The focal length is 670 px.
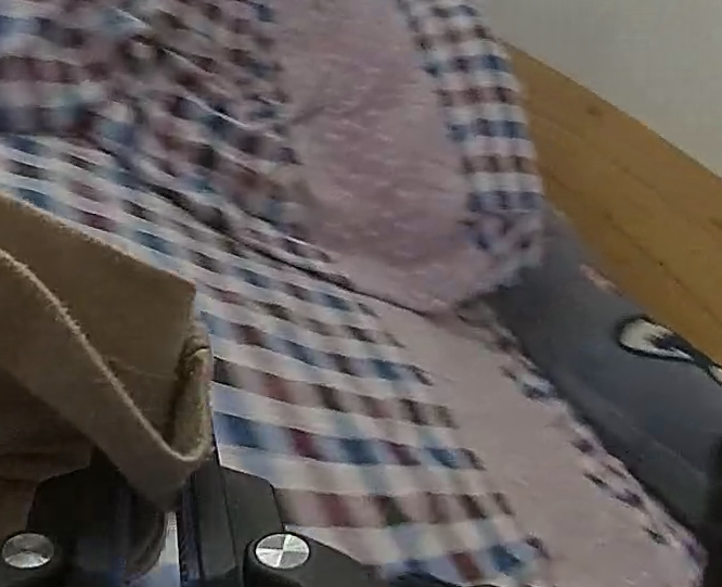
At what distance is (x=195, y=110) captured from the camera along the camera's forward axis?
66.0 cm

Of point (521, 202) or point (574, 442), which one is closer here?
point (574, 442)

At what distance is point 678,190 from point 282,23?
0.77 metres

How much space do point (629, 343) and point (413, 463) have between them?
0.55 metres

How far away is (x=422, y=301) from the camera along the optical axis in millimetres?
792

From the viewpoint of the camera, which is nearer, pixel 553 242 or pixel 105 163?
pixel 105 163

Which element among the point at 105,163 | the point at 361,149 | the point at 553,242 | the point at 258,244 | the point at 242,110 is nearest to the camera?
the point at 105,163

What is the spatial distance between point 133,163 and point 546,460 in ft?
1.62

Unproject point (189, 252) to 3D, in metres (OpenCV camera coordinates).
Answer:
(-0.135, -0.032, 0.516)

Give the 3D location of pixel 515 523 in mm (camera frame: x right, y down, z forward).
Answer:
(127, 172, 486)

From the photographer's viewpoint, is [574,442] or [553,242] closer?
[574,442]

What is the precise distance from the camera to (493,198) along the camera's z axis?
0.83m

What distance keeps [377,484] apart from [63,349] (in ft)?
1.16

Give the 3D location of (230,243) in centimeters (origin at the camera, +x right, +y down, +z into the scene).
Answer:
(-11.8, -4.5, 59.7)

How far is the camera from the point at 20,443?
90mm

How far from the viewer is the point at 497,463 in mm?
556

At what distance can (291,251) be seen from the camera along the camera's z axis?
664 millimetres

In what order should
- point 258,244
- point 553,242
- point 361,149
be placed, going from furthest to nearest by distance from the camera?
point 553,242 → point 361,149 → point 258,244

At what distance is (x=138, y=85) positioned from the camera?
613 mm

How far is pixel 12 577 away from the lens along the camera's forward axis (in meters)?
0.06

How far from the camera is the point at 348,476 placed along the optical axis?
0.40 m

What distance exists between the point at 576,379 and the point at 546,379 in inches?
1.70

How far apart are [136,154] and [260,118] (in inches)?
8.04
